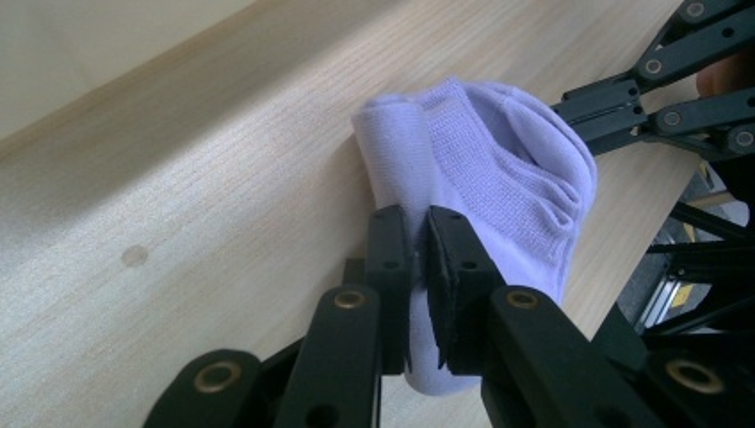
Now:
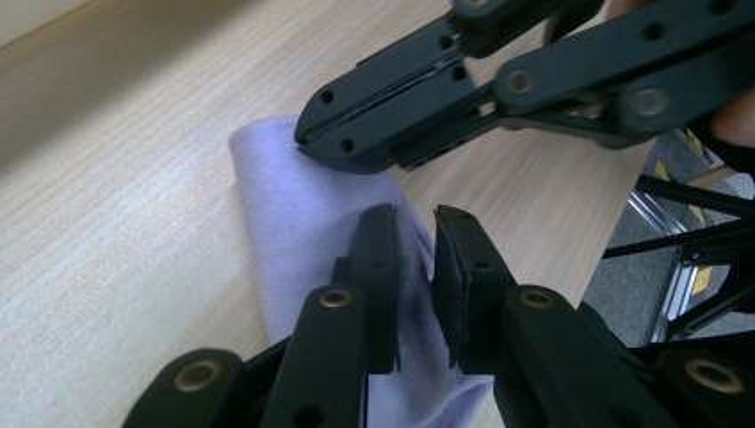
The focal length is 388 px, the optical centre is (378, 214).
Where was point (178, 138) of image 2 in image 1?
[375, 84]
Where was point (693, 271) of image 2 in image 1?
[676, 286]
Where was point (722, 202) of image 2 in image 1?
[714, 224]
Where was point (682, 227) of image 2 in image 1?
[672, 240]
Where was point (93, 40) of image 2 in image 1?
out of view
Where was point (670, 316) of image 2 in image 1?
[647, 324]
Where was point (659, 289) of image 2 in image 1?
[642, 298]
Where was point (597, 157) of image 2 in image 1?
[663, 156]
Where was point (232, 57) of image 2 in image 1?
[414, 25]
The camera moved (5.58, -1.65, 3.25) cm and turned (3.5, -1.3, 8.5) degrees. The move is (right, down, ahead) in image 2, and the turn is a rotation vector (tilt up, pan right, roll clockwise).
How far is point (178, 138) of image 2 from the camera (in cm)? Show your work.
In image 1: (375, 84)
Lens distortion: small
Without the rotation = (375, 84) rotated by (-3.5, 1.3, -8.5) degrees = (367, 111)
Parallax in x = 367 − 178 = 189 px
Pixels from centre = 367 − 378 = -11 px
Depth = (focal length × move right − pixels from centre × move ahead) ÷ parallax = (388 × 5.58 − (-11) × 3.25) ÷ 189 = (2165.04 − (-35.75)) ÷ 189 = 2200.79 ÷ 189 = 11.6 cm
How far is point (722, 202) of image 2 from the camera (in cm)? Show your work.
In image 1: (714, 224)
Lens distortion: small
Without the rotation = (714, 224) rotated by (-3.5, 1.3, -8.5) degrees = (729, 197)
Parallax in x = 729 − 722 = 7 px, too small to triangulate
Estimated depth ≈ 109.0 cm
